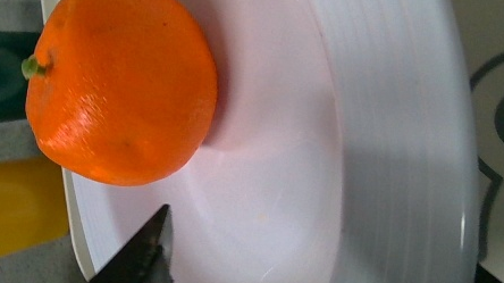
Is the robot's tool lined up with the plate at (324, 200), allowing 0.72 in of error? No.
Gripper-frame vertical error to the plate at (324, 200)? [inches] Down: 1.0 in.
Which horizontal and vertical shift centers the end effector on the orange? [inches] Left: 1.8 in, up: 0.4 in.
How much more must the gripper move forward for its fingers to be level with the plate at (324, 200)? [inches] 1.3 in.
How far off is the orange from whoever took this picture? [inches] 5.6 in.
